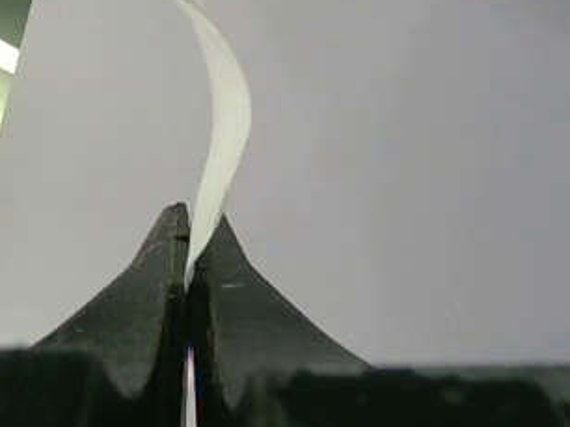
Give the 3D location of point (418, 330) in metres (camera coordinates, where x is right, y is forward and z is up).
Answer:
(0.123, 0.724, -0.108)

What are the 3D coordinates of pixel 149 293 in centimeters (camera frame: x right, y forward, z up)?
(-1.8, 9.7, -1.0)

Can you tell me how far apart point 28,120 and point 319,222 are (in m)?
0.407

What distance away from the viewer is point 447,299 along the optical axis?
719 millimetres

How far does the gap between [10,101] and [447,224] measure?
56.8 cm

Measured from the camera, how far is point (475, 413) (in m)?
0.034

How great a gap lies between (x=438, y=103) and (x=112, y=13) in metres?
0.418

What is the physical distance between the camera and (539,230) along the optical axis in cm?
70.2

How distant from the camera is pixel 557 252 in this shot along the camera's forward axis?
696 millimetres

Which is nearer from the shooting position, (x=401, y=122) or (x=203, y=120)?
(x=401, y=122)

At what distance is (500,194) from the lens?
2.350ft

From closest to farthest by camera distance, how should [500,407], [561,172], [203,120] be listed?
[500,407], [561,172], [203,120]

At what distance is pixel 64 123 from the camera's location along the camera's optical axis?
0.884m

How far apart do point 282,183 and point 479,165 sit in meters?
0.199

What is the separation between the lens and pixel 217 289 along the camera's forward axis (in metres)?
0.099

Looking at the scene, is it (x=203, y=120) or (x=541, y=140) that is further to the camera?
(x=203, y=120)

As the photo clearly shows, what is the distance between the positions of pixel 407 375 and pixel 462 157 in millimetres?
718

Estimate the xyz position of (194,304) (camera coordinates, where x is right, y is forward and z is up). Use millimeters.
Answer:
(-12, 98, -12)

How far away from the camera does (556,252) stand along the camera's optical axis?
69.5cm

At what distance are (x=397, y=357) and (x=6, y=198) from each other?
51.0cm

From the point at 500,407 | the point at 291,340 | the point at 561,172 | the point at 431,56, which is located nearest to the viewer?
the point at 500,407

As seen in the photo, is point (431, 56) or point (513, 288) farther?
point (431, 56)

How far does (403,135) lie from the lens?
2.466 ft
